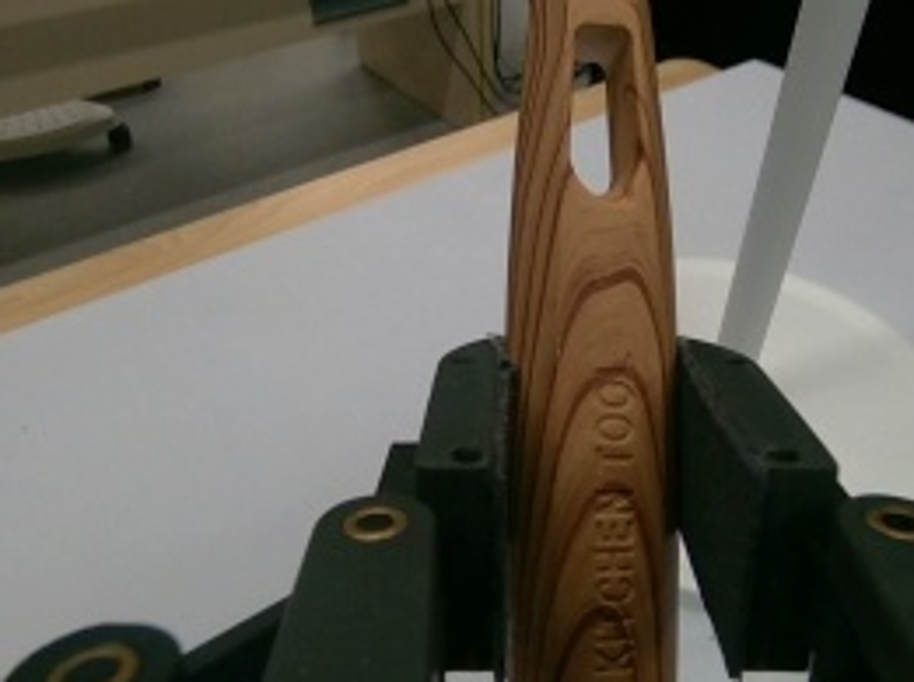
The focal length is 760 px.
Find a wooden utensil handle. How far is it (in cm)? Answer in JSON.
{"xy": [586, 344], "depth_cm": 9.5}
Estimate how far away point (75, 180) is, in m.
1.818
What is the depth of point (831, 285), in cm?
42.1
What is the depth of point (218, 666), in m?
0.065
